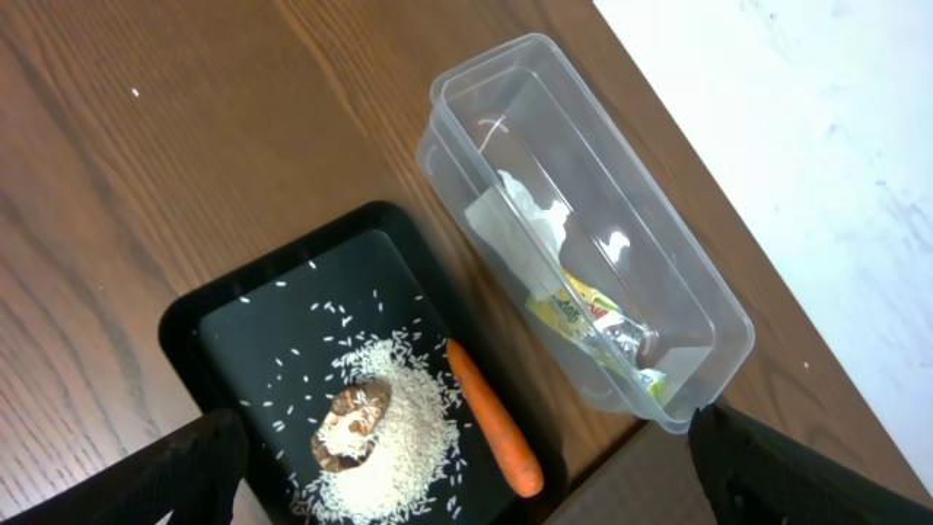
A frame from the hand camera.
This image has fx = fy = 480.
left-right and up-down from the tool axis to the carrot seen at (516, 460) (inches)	right 1, then down 9
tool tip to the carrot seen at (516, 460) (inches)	12
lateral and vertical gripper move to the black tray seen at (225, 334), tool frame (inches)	left 7, then down 5
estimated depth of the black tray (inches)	13
